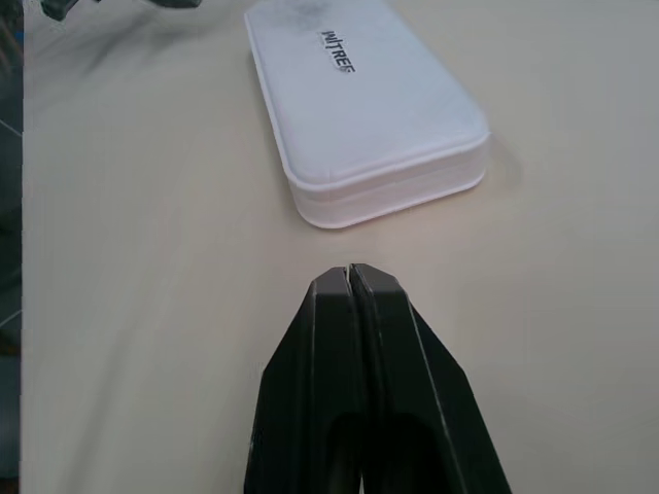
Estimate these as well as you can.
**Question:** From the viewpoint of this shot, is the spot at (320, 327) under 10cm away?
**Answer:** Yes

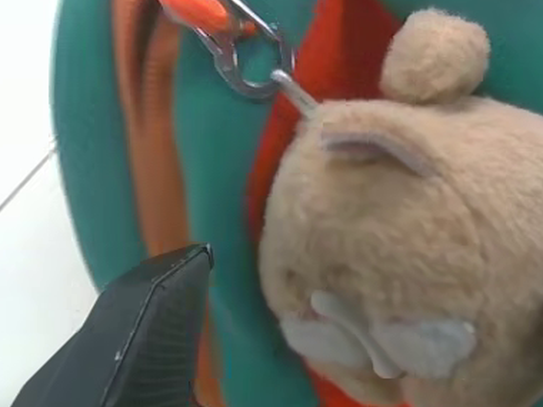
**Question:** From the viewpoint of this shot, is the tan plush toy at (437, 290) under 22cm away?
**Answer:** Yes

